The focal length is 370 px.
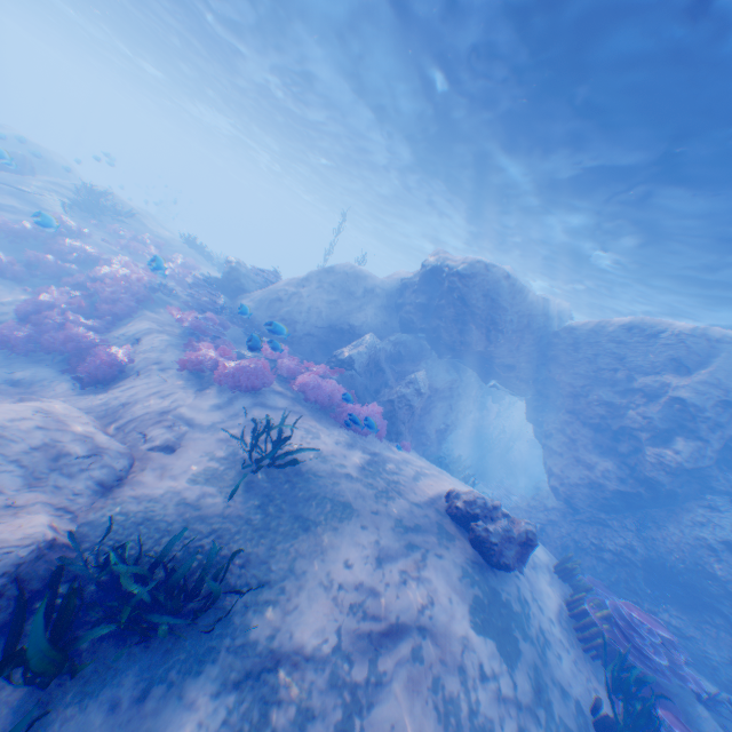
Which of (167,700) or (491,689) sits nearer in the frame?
(167,700)

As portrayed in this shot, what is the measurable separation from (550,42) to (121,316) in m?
14.3

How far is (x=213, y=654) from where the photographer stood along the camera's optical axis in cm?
438

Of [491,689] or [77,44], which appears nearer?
[491,689]

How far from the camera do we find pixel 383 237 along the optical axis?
44594 millimetres

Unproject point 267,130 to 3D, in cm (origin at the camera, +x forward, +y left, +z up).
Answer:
(2939, 794, 1887)

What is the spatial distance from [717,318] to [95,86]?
89.4 metres

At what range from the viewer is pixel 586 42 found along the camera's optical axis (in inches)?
325

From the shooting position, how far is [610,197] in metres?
13.0

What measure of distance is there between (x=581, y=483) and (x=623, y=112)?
10881mm

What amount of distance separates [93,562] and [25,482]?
5.47 feet

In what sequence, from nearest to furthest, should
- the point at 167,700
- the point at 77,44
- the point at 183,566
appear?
the point at 167,700 → the point at 183,566 → the point at 77,44

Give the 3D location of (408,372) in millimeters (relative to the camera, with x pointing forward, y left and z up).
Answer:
(14172, -1661, -244)

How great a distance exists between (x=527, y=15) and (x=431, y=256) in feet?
23.1

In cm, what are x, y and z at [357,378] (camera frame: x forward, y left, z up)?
(1247, 29, -41)

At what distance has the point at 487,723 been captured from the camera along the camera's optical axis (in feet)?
16.4

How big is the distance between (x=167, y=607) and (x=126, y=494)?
92.4 inches

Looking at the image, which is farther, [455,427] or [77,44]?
[77,44]

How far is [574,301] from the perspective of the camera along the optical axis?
1038 inches

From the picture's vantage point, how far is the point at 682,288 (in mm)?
16156

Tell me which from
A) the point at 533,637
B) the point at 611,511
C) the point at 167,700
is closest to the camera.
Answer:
the point at 167,700

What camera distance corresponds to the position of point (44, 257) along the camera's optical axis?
13.7 metres

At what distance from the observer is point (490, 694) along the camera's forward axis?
17.3 ft
